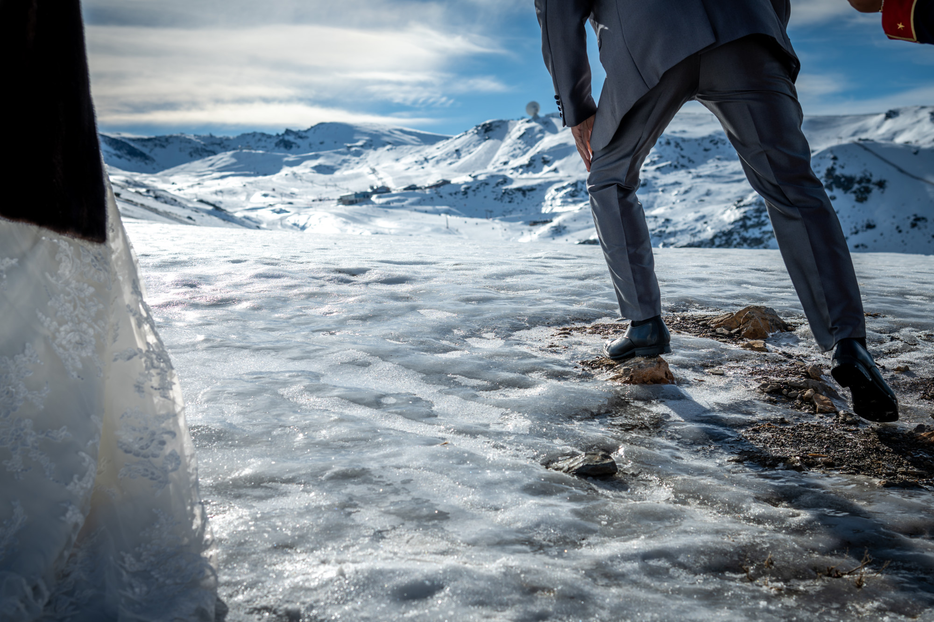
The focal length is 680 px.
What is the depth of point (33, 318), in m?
0.98
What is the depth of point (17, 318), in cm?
96.3
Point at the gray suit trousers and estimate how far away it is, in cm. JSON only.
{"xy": [767, 167], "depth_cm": 167.0}
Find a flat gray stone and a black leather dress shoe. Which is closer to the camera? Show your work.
Flat gray stone: at (587, 464), depth: about 133.3 cm
Black leather dress shoe: at (864, 382), depth: about 154.3 cm
Compare the depths: 133.3 < 154.3
Closer: flat gray stone
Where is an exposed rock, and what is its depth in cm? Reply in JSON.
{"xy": [751, 322], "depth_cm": 234.1}
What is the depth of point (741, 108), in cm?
166.1
